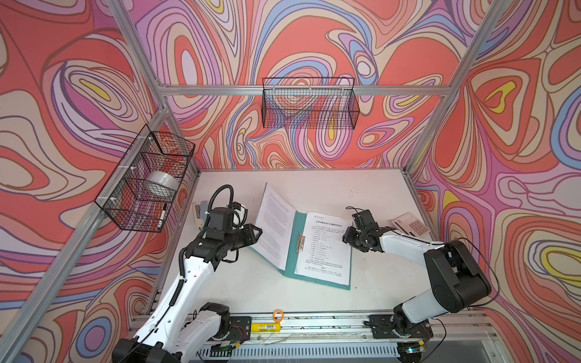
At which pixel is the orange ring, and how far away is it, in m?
(276, 311), 0.771 m
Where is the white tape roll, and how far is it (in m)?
(167, 179), 0.772 m
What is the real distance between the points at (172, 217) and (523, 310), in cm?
131.5
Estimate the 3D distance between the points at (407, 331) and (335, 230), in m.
0.44
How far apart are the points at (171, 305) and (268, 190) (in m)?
0.56
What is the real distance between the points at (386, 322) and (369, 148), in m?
0.81
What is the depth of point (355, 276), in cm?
86.8
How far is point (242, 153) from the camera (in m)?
1.20
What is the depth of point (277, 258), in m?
0.85
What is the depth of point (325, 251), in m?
0.92
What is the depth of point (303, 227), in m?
1.00
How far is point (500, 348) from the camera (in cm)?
72.3
